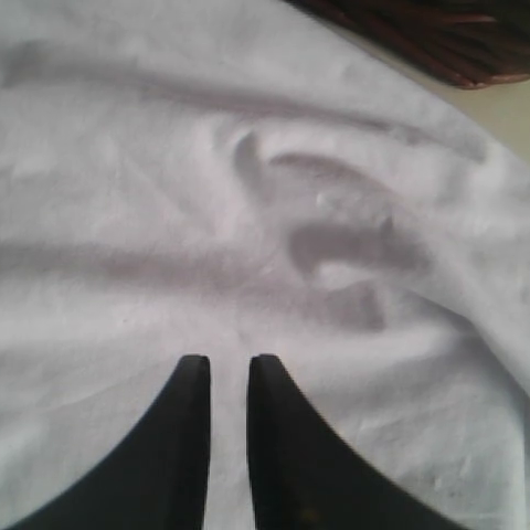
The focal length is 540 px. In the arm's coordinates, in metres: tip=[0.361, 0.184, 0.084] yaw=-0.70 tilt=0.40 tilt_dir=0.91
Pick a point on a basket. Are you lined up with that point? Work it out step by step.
Basket: pixel (469, 43)
Going straight down, the gripper lands at: (224, 335)
Error right in the picture ≈ 0.090 m
Error up in the picture ≈ 0.114 m
Picture right, in the arm's axes = (cos(yaw), sin(yaw)) = (cos(-0.70), sin(-0.70)) = (0.765, -0.644)
Picture up, in the arm's axes = (-sin(yaw), cos(yaw)) = (0.644, 0.765)
Move = error right × picture right + error up × picture up = 0.090 × (0.765, -0.644) + 0.114 × (0.644, 0.765) = (0.142, 0.029) m
Target = tip + move = (0.361, 0.184) + (0.142, 0.029) = (0.503, 0.213) m
Distance to move = √(0.142² + 0.029²) = 0.145 m
Lined up (within 0.02 m)? 0.145 ≥ 0.02, so no
